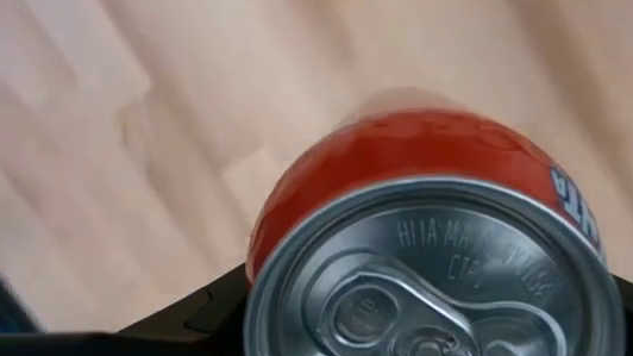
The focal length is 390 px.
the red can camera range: 2.6 inches.
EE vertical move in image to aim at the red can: Up.
